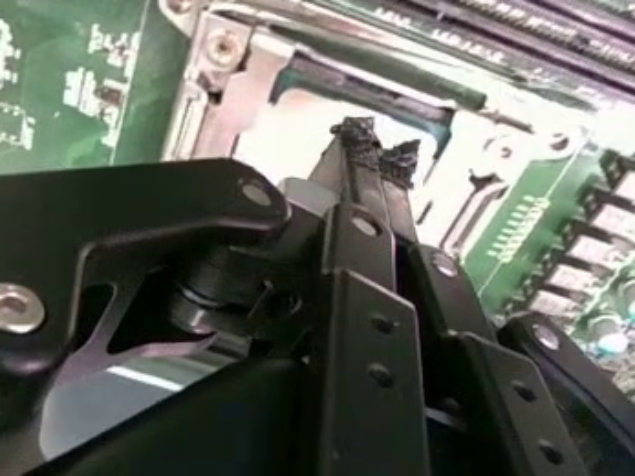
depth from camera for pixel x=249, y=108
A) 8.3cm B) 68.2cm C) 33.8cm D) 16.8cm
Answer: D
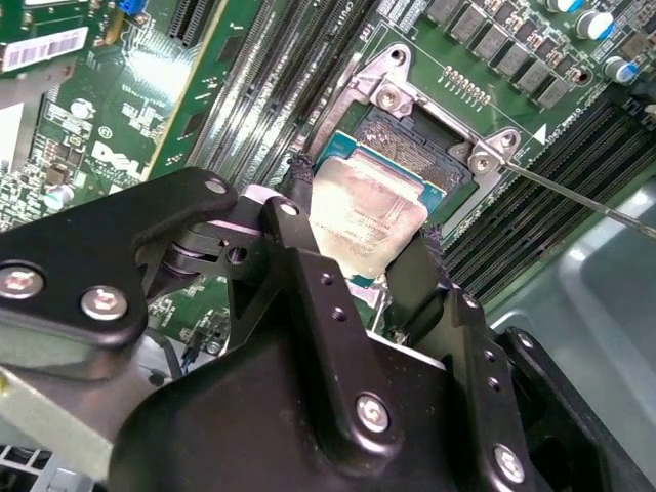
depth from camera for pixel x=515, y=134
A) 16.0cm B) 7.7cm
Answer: A
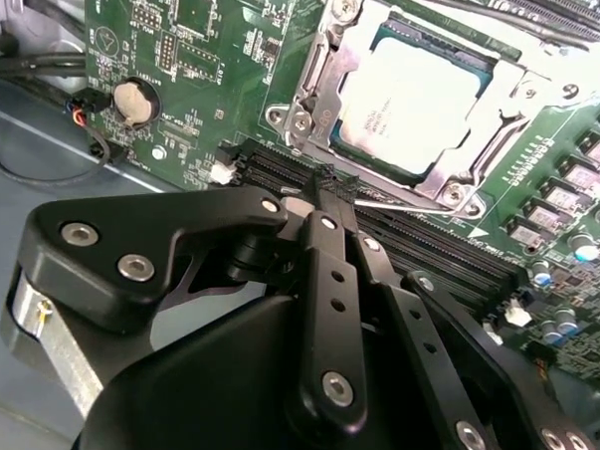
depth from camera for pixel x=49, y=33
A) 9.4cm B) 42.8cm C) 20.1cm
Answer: C
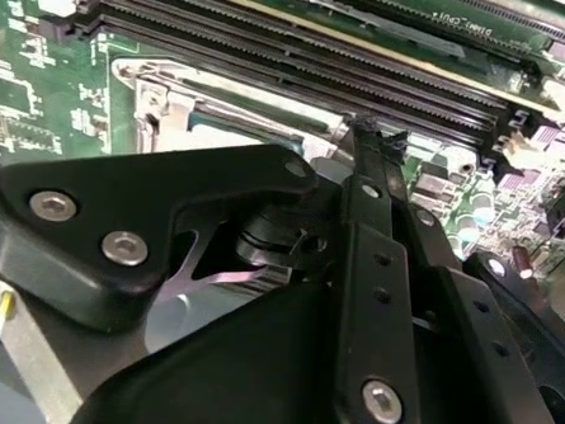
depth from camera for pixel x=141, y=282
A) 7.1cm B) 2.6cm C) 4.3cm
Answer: A
